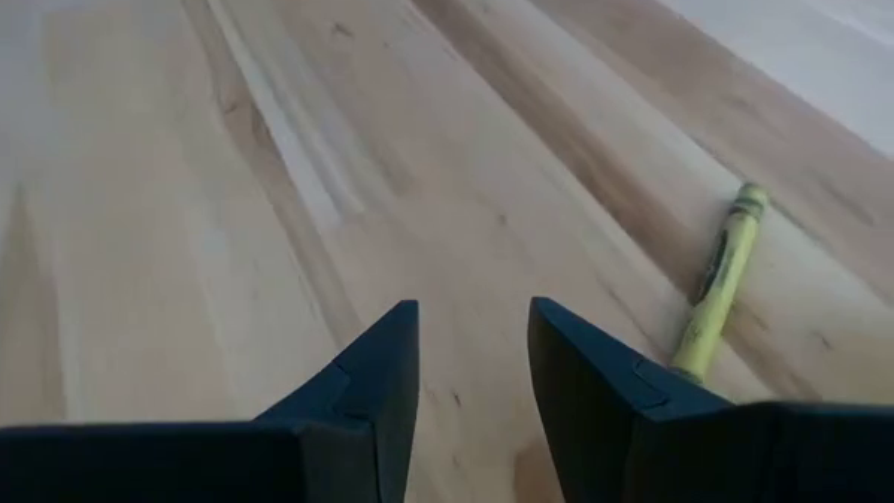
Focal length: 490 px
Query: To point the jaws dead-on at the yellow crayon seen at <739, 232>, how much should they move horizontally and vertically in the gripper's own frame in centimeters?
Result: right by 8.5 centimetres, up by 0.5 centimetres
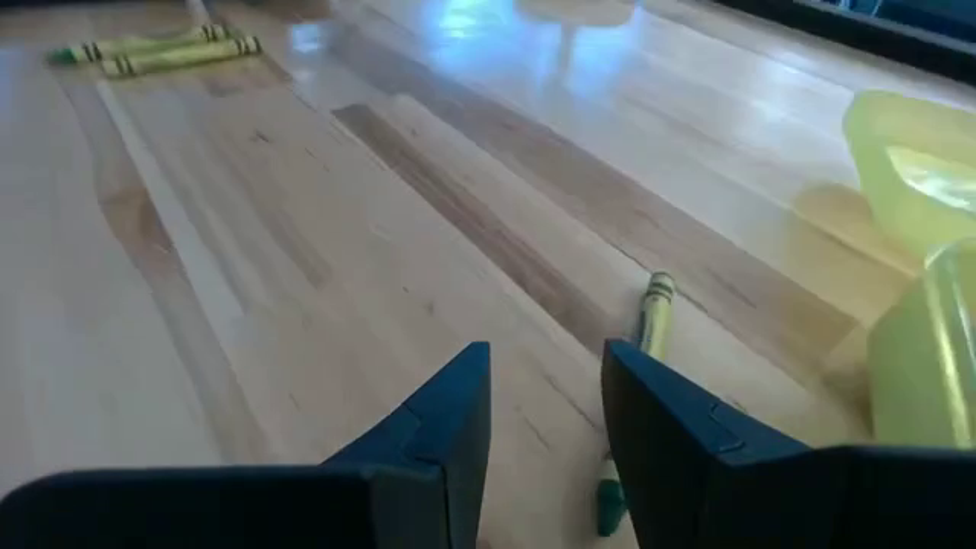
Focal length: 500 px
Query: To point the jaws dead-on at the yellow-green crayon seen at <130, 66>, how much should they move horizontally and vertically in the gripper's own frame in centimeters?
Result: left by 20.6 centimetres, up by 6.8 centimetres
